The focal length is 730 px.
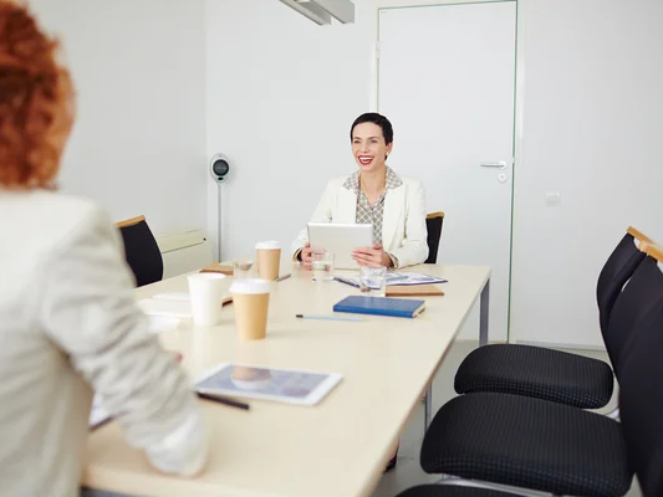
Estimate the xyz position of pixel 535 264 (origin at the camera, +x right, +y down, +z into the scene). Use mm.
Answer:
(1331, 101, 4813)

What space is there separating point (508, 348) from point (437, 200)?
8.10 ft

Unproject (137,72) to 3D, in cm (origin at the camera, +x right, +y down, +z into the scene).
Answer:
(-121, -109, 452)

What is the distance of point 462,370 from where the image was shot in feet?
7.79

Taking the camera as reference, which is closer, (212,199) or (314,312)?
(314,312)

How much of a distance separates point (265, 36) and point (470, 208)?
1908mm

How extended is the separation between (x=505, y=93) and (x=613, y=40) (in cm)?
71

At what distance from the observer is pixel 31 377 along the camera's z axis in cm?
83

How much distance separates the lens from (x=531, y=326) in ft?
16.0

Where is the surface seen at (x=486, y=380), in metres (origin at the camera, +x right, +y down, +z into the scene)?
(0.48, 0.41, 2.26)

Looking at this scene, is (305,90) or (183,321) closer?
(183,321)

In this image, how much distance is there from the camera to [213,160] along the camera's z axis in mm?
5388

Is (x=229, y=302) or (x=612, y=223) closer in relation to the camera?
(x=229, y=302)

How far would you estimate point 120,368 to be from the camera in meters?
0.85

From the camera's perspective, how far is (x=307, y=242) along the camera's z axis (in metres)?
3.07

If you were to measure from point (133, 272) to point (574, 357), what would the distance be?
162cm

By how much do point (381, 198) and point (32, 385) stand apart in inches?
104

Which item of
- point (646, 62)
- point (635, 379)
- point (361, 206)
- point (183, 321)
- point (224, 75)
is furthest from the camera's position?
point (224, 75)

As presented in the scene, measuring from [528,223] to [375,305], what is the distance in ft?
9.91

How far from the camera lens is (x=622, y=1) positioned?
179 inches

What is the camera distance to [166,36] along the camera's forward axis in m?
4.85

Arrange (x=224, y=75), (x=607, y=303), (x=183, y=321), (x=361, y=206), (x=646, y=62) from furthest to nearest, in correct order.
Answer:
(x=224, y=75) > (x=646, y=62) > (x=361, y=206) > (x=607, y=303) > (x=183, y=321)

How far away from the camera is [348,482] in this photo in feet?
3.06
